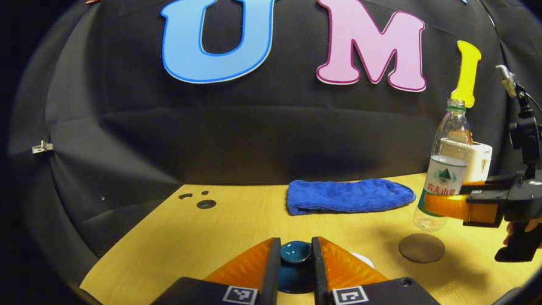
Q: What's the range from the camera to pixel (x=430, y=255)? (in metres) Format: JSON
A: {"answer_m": 0.208}
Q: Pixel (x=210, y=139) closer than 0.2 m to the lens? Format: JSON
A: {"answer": false}
